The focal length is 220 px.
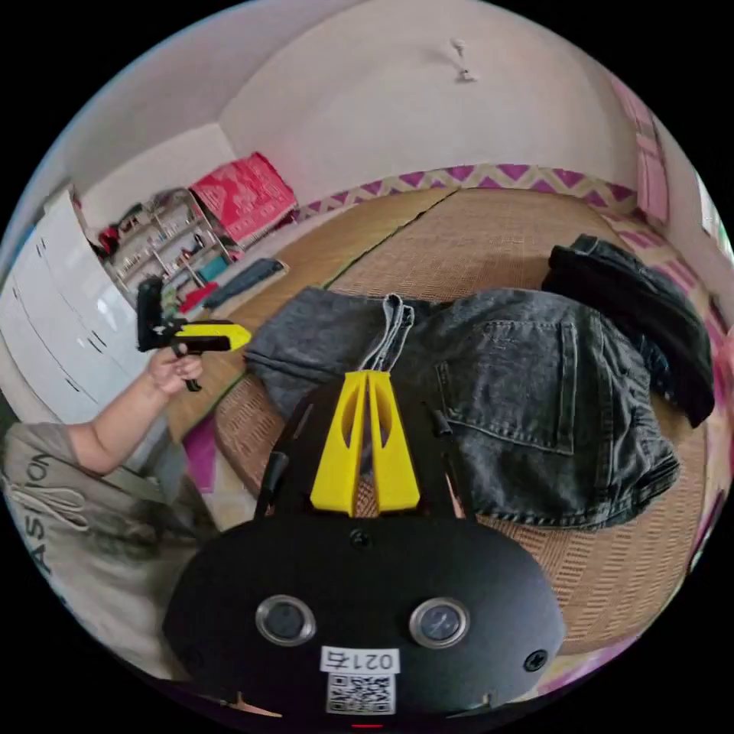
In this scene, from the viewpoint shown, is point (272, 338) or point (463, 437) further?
point (272, 338)

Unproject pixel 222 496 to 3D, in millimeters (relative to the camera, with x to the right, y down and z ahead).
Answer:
(-336, 267, 387)

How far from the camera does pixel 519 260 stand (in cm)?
57.7

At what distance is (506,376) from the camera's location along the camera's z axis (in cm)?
30.9

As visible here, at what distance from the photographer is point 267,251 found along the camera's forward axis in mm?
1909

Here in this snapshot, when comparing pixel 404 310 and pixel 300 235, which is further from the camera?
pixel 300 235

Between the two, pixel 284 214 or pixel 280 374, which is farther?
pixel 284 214

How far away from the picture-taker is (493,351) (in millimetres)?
334

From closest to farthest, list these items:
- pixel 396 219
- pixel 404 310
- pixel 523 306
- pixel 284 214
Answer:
pixel 523 306
pixel 404 310
pixel 396 219
pixel 284 214

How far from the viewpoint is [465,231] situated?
82.7 cm

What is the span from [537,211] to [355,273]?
122.4 cm

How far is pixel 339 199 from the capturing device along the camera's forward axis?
2.252 meters

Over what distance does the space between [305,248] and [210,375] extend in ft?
3.634

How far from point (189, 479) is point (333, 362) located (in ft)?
1.683

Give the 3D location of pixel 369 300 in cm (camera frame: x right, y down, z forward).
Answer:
(-0.2, -21.6, 59.1)

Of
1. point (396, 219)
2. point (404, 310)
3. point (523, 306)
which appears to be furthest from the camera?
point (396, 219)

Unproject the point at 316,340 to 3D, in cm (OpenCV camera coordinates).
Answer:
(-14.2, -9.9, 55.8)

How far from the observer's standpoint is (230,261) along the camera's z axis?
256.0 centimetres

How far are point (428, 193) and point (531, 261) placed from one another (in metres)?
1.655

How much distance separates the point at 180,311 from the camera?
1.939 meters

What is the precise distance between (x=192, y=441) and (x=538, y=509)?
0.797 meters

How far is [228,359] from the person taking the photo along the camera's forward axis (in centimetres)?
66.7

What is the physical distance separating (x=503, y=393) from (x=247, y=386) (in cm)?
61.6
